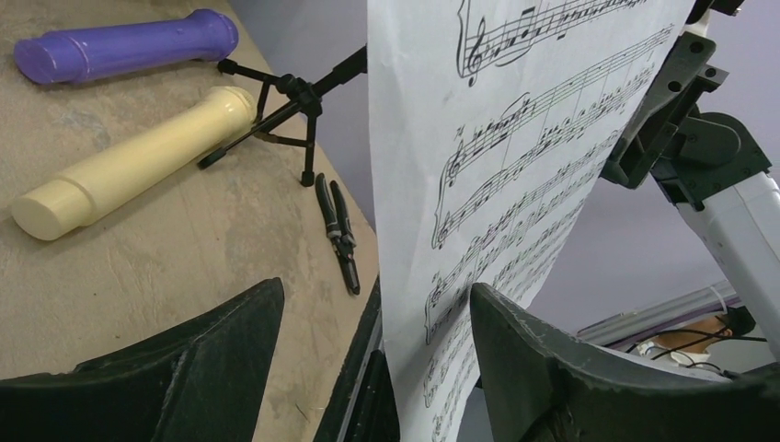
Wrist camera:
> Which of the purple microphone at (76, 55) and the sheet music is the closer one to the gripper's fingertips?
The sheet music.
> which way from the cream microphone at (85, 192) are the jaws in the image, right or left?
Right.
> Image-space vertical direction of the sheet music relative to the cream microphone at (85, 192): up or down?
Up.
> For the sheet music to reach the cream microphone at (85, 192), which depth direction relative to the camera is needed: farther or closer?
Farther.
